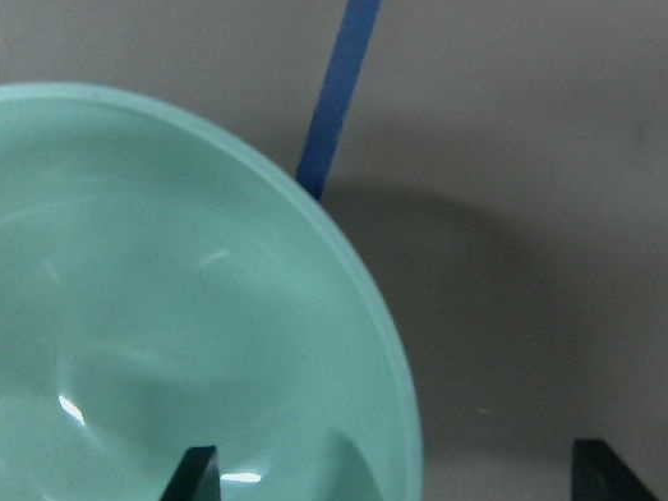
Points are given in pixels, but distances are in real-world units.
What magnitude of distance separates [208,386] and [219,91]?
91 millimetres

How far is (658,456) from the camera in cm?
17.8

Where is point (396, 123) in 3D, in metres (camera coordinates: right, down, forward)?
(0.019, -0.038, 0.178)

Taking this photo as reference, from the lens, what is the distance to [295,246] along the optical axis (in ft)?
0.585

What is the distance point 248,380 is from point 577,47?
139mm

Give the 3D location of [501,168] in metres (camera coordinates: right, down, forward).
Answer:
(0.050, -0.025, 0.176)

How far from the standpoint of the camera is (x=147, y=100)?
0.186 m

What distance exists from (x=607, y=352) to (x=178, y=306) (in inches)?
5.15

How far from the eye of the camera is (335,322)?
0.178 metres

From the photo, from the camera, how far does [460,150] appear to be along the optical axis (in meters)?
0.177

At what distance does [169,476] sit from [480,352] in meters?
0.104

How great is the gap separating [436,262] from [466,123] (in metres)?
0.043

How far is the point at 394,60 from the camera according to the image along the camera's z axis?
17.6 centimetres

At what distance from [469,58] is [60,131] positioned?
11.6cm

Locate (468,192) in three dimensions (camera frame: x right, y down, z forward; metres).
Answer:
(0.040, -0.018, 0.178)

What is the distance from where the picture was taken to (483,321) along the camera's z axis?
0.181m

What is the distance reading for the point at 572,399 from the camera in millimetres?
180

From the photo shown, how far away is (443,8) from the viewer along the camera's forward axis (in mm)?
173
